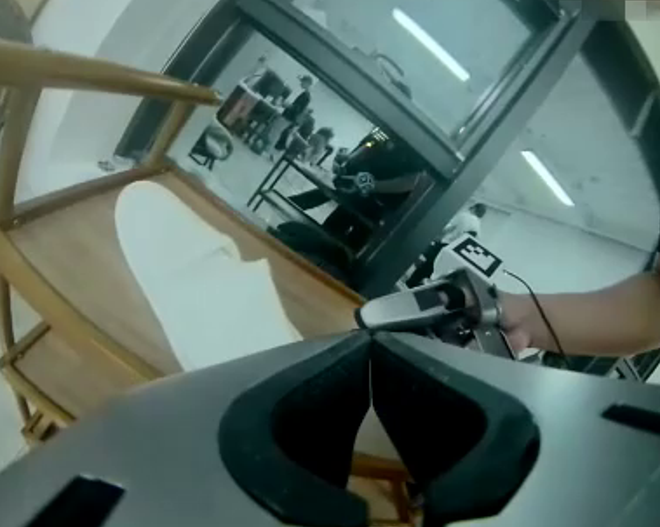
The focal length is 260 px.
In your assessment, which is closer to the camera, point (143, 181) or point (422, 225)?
point (143, 181)

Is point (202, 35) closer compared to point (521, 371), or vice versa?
point (521, 371)

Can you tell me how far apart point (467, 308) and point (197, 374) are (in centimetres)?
26.0

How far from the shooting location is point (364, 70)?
58.6cm

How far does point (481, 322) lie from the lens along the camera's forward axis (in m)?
0.246

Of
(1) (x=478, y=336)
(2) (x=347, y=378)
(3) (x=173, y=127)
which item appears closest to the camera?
(2) (x=347, y=378)

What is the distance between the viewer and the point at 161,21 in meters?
0.418

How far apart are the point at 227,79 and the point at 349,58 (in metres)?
0.542

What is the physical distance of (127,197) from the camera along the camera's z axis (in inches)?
9.85

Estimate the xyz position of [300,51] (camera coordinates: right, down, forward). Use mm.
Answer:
(-100, -578, 580)

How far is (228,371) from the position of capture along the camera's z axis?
0.268ft

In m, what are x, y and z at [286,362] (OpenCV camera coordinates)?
(-0.015, 0.033, 0.088)

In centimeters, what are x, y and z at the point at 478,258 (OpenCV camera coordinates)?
(17.2, -0.1, 28.0)

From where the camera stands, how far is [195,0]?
0.433 m

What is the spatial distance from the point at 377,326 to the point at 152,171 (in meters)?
0.340

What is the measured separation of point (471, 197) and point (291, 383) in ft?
2.619

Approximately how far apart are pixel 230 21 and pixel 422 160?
0.752 meters

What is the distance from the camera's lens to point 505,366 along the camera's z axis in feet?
0.251

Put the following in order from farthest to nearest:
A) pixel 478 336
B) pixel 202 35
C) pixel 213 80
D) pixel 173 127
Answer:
pixel 213 80 > pixel 202 35 > pixel 173 127 > pixel 478 336

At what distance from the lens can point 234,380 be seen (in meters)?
0.077

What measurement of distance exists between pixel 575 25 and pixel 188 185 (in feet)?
4.170

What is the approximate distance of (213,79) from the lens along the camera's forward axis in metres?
0.767

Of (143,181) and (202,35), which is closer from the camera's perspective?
(143,181)
